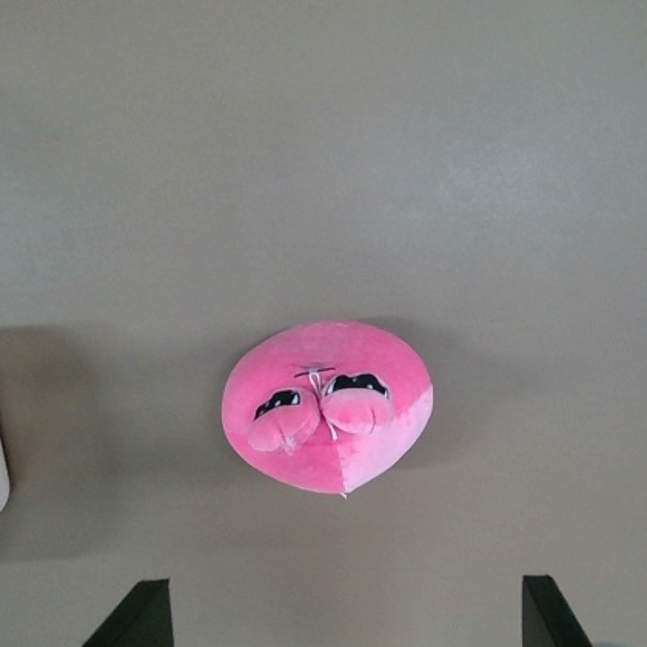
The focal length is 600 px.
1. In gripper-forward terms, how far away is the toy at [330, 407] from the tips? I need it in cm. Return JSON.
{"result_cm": 27.2}
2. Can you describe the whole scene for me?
A soft pink plush toy, with a paler pink patch on one side, rests on a smooth, plain grey-beige surface. Two dark gripper fingers reach in at the bottom of the view, and part of a white object peeks in at the left edge. Soft shadows fall across the surface around the toy and on the left side.
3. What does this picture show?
A pink, rounded plush toy with small puffy limbs and dark embroidered details lies on a plain grey-beige surface.
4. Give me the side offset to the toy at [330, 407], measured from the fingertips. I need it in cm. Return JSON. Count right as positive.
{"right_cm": -2.8}
